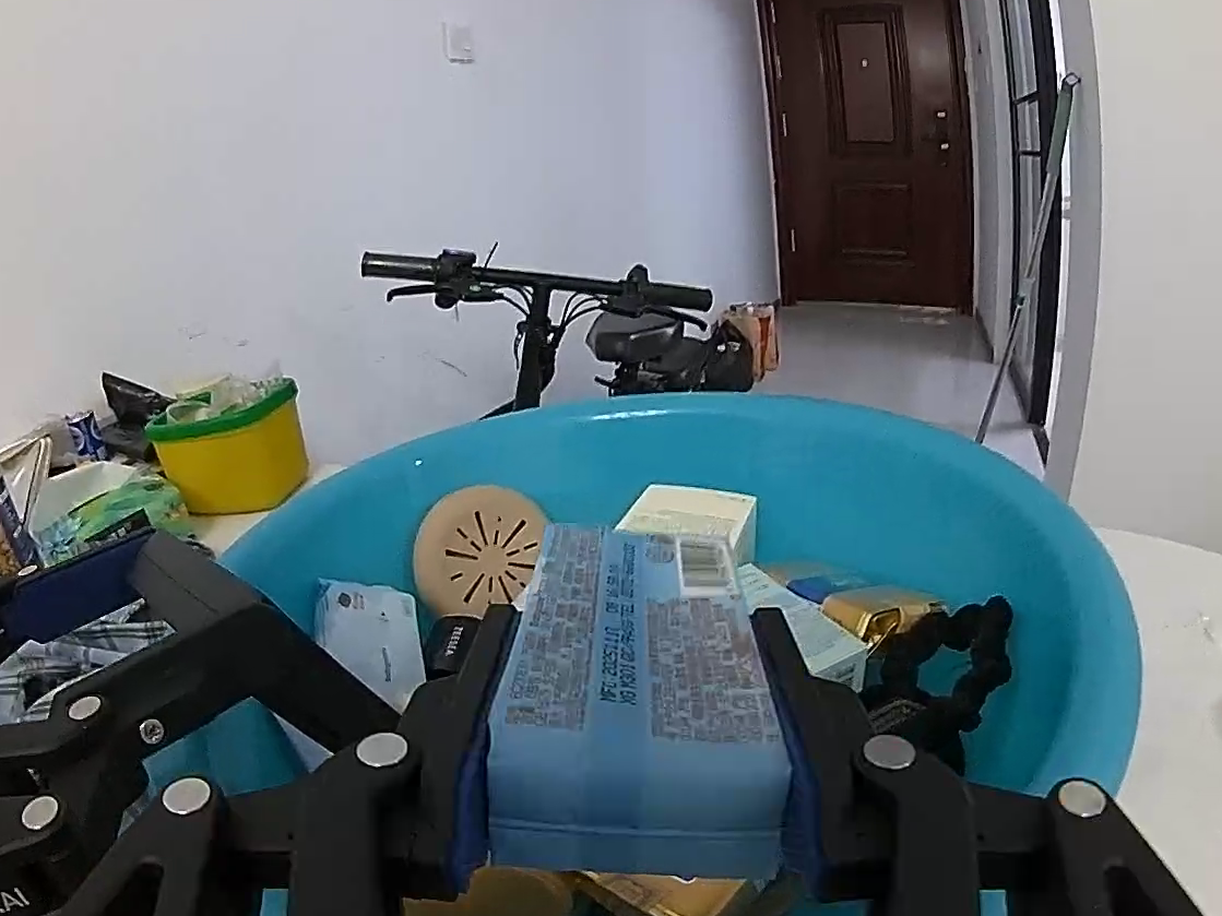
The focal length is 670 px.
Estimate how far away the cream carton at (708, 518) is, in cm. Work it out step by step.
Physical size ≈ 6.2 cm
Edge pixels: (637, 498), (754, 532)
Size in pixels = √((754 − 637)² + (532 − 498)²) = 122 px
Distance = focal length × physical size ÷ size in pixels = 670 × 6.2 ÷ 122 = 34.0 cm
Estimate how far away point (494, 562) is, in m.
0.34
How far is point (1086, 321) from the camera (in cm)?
119.7
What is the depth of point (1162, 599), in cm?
28.8
